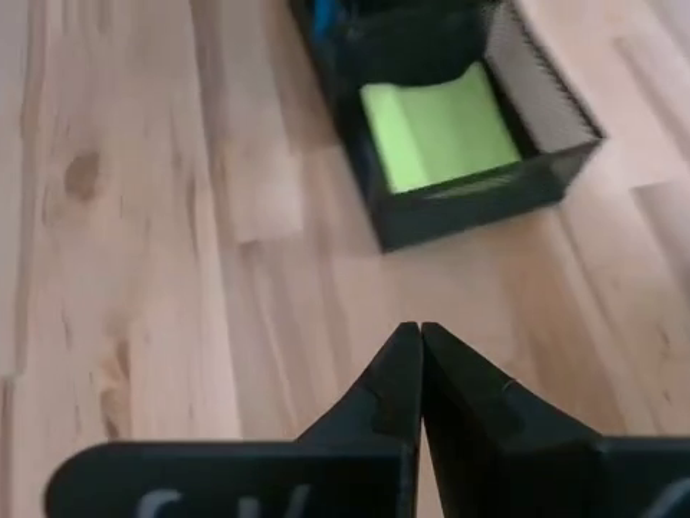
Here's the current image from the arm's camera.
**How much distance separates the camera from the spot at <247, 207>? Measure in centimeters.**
The distance between the lens and the spot at <247, 207> is 24.6 centimeters.

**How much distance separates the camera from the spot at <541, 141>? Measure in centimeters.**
The distance between the lens and the spot at <541, 141> is 24.3 centimeters.

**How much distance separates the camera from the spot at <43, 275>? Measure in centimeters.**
The distance between the lens and the spot at <43, 275> is 23.2 centimeters.

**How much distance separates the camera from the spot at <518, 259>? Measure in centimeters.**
The distance between the lens and the spot at <518, 259> is 23.2 centimeters.

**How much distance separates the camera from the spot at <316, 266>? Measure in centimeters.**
The distance between the lens and the spot at <316, 266> is 23.2 centimeters.

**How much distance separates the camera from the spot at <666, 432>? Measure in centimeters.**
The distance between the lens and the spot at <666, 432> is 19.5 centimeters.

